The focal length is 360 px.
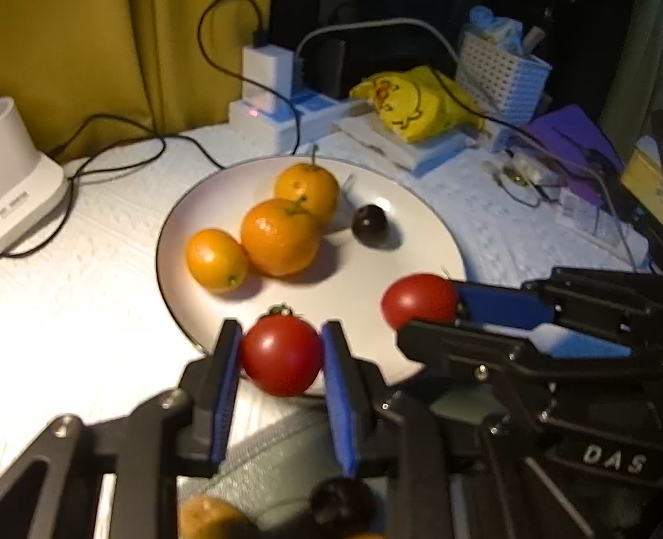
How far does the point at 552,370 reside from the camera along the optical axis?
0.307ft

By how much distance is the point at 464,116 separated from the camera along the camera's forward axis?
34.1 cm

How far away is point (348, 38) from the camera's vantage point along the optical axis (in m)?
0.293

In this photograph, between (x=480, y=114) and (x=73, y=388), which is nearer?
(x=73, y=388)

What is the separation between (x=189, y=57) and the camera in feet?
0.841

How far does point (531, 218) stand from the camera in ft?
1.017

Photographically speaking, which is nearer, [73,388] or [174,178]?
[73,388]

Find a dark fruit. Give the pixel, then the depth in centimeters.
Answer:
(342, 501), 11.6 centimeters

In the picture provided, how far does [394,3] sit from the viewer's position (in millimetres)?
412

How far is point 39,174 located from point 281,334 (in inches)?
9.78

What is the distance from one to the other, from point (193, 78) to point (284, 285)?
0.218 m

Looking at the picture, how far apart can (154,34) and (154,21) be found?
1.3cm

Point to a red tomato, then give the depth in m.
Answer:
(281, 354), 0.104 m

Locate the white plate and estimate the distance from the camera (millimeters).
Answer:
[424, 228], 238 millimeters

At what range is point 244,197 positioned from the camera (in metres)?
0.233

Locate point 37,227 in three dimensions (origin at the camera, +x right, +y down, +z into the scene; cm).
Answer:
(-21.2, -2.8, 19.7)

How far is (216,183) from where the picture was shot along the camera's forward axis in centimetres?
22.2

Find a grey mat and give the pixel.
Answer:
(265, 457)

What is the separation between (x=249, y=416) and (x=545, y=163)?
0.391 meters

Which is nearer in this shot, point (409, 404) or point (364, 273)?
point (409, 404)

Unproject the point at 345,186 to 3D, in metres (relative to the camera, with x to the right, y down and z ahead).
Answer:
(0.011, -0.062, 0.263)
